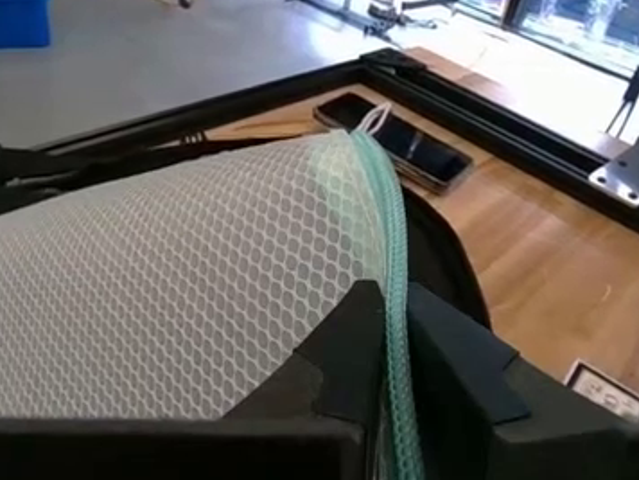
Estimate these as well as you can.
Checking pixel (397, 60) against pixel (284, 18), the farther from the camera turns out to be pixel (284, 18).
